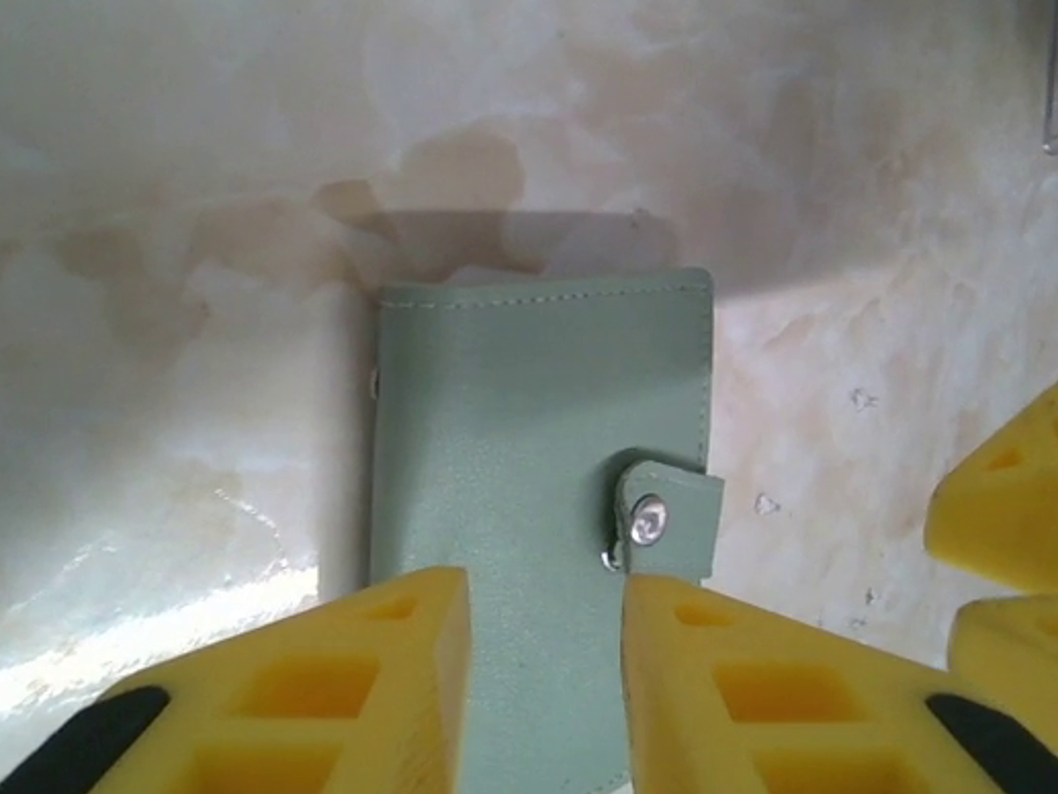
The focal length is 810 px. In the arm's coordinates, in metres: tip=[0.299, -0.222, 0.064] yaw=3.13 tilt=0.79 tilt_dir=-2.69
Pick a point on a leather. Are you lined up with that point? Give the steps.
Leather: at (524, 391)
Going straight down, the gripper lands at: (337, 494)
Error right in the picture: about 0.027 m
Error up in the picture: about 0.016 m
Picture right, in the arm's axes = (cos(yaw), sin(yaw)) = (cos(3.13), sin(3.13)) = (-1.000, 0.012)
Picture up, in the arm's axes = (-sin(yaw), cos(yaw)) = (-0.012, -1.000)
Move = error right * picture right + error up * picture up = 0.027 * (-1.000, 0.012) + 0.016 * (-0.012, -1.000) = (-0.027, -0.016) m
Target = tip + move = (0.299, -0.222) + (-0.027, -0.016) = (0.272, -0.238) m
Length of the move = sqrt((-0.027)^2 + (-0.016)^2) = 0.031 m
Lined up (within 0.02 m)? 0.031 >= 0.02, so no
